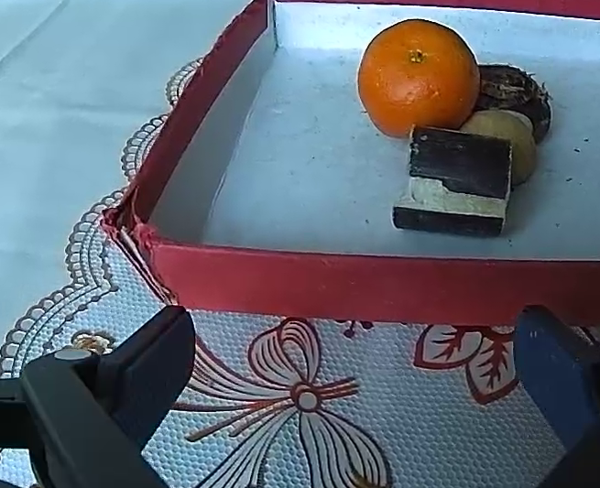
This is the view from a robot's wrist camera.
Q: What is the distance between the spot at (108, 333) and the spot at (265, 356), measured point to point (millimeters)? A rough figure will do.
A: 49 millimeters
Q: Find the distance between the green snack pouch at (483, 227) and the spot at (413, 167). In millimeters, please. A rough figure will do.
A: Not in frame
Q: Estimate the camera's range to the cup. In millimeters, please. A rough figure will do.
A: Not in the image
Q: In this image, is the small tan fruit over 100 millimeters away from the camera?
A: Yes
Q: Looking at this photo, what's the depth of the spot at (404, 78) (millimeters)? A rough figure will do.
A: 225 millimeters
